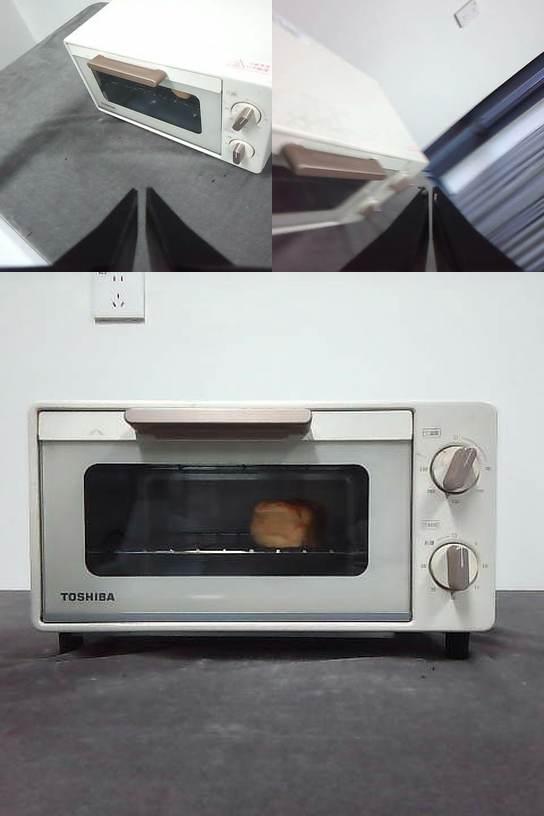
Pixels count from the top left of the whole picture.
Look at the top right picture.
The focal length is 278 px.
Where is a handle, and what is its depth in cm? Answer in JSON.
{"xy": [331, 163], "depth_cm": 26.6}
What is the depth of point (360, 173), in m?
0.302
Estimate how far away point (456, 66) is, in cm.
121.7
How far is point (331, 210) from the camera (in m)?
0.428
